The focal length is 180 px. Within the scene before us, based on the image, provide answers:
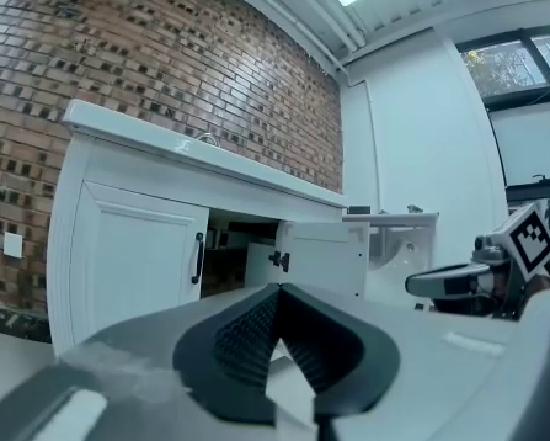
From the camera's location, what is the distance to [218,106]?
889 millimetres

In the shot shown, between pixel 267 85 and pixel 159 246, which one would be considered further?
pixel 267 85

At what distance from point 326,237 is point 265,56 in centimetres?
140.4

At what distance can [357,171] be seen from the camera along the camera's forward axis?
1.619m

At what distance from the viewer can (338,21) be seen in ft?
3.821

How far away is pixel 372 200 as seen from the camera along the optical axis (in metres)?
1.509

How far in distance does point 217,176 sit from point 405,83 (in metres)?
1.951

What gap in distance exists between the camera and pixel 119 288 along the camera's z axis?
1.060ft

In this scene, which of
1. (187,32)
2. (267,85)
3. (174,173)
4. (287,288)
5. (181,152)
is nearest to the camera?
(287,288)

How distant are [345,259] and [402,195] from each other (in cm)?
124.2

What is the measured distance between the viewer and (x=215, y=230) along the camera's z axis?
0.715 metres

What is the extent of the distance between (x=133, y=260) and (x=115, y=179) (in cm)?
17.5

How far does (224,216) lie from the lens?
58.0 centimetres

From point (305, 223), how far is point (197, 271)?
0.330 metres

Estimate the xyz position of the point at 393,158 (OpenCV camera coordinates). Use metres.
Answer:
(1.015, -0.499, 1.373)

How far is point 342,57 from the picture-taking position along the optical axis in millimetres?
1580

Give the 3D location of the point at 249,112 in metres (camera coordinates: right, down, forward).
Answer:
(-0.161, -0.663, 1.020)

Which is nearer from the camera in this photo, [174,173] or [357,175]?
[174,173]

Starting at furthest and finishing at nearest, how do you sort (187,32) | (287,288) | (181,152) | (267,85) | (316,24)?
(316,24) > (267,85) > (187,32) > (181,152) > (287,288)

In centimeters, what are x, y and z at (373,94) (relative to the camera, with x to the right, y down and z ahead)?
(101.3, -123.4, 147.6)

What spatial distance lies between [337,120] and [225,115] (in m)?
1.298

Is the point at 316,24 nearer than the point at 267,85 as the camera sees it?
No

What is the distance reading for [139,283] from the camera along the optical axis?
351 mm
